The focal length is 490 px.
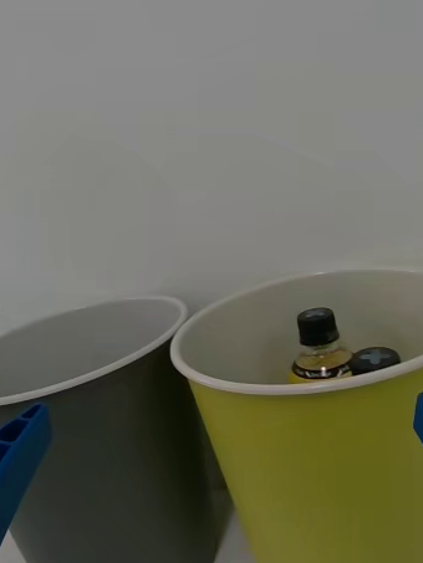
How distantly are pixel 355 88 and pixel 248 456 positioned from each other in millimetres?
274

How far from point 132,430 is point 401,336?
220mm

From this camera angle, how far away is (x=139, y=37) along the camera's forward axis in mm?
417

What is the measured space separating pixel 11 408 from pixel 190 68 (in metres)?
0.29

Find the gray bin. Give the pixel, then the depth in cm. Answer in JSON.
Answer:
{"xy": [98, 518], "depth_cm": 36.0}

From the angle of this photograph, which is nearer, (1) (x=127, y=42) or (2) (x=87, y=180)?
(1) (x=127, y=42)

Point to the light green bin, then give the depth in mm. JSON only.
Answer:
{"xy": [348, 518], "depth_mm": 273}

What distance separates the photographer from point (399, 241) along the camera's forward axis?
0.38 metres

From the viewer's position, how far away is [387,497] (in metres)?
0.27

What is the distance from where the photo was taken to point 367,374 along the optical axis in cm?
24.0

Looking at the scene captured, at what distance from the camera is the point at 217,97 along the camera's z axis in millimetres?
403

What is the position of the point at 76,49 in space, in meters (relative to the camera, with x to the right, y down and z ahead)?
(-0.123, -0.213, 0.445)

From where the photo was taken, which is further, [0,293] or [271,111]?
[0,293]

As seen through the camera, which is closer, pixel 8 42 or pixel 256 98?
pixel 256 98

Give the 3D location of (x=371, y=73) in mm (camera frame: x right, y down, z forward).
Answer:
(119, -155, 354)

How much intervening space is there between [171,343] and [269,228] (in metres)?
0.13

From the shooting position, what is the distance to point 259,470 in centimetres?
28.4

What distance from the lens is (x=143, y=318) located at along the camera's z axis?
1.557 feet

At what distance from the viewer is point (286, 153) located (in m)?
0.39
